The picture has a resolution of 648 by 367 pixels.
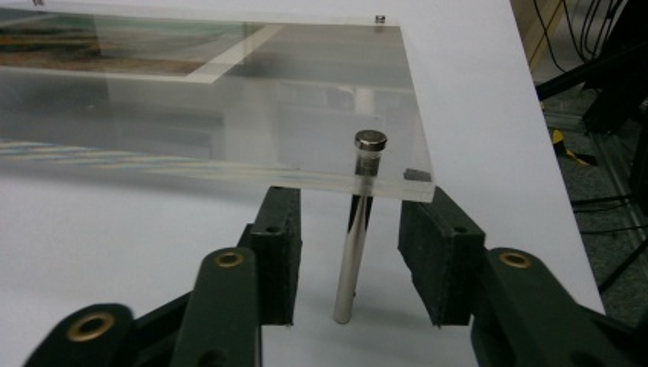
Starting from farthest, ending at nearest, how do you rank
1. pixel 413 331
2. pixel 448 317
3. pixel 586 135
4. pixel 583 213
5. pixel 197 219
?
pixel 586 135 → pixel 583 213 → pixel 197 219 → pixel 413 331 → pixel 448 317

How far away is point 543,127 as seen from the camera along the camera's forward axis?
193 mm

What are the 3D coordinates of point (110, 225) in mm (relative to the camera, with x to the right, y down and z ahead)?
(-96, 19, 150)

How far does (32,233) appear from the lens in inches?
5.79

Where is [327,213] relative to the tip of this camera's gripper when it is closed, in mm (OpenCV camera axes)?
(-7, 7, 41)

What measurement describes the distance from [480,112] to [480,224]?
0.281 ft

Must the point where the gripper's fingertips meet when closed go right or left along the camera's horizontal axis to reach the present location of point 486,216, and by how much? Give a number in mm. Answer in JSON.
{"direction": "right", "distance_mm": 66}

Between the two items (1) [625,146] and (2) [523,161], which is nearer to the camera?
(2) [523,161]

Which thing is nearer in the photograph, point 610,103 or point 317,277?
point 317,277

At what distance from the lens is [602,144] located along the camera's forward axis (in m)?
1.10

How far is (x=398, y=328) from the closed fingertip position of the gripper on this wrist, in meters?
0.05

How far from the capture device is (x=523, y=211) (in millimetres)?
153

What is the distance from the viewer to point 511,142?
0.18 m

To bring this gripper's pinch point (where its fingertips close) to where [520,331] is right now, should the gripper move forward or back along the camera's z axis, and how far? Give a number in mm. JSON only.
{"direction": "back", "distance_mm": 61}

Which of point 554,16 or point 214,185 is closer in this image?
point 214,185

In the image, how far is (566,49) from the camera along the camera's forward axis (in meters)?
1.37

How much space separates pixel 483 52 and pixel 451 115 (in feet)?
0.29

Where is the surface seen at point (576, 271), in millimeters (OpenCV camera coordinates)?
(103, 36, 133)

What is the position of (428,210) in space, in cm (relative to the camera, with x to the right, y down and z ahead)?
(2.4, 0.6, 7.7)

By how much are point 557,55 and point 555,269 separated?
1.62 meters

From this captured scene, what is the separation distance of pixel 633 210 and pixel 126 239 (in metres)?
1.26

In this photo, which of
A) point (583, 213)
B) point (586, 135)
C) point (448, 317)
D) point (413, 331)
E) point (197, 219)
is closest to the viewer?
point (448, 317)

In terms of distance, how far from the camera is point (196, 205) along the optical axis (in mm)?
157

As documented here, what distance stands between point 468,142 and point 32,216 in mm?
221

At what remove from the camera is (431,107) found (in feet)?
0.67

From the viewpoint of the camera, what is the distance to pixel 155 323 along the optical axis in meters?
0.06

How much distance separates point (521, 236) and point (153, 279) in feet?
0.51
